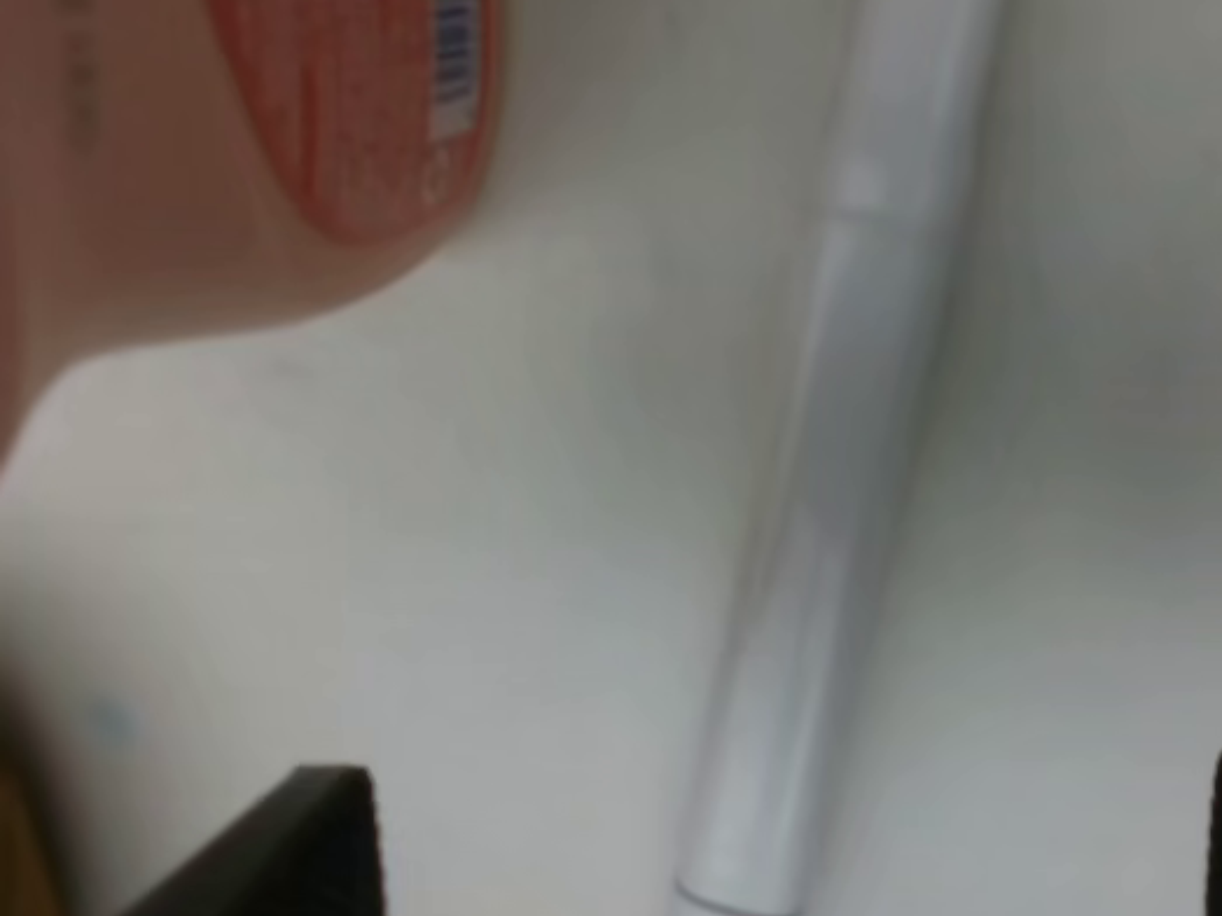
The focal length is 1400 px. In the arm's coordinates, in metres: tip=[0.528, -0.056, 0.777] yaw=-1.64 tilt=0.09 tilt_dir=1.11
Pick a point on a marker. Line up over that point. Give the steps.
Marker: at (853, 442)
Spot straight below the gripper: (821, 573)
Gap right in the image ~ 0.003 m
Gap up in the image ~ 0.017 m
Image right, in the arm's axes = (cos(yaw), sin(yaw)) = (cos(-1.64), sin(-1.64)) = (-0.069, -0.998)
Image up, in the arm's axes = (-sin(yaw), cos(yaw)) = (0.998, -0.069)
Move = gap right * image right + gap up * image up = 0.003 * (-0.069, -0.998) + 0.017 * (0.998, -0.069) = (0.017, -0.004) m
Target = tip + move = (0.528, -0.056) + (0.017, -0.004) = (0.545, -0.060) m
Distance to move = sqrt(0.017**2 + (-0.004)**2) = 0.017 m
Already lined up (within 0.02 m)? 0.017 < 0.02, so yes
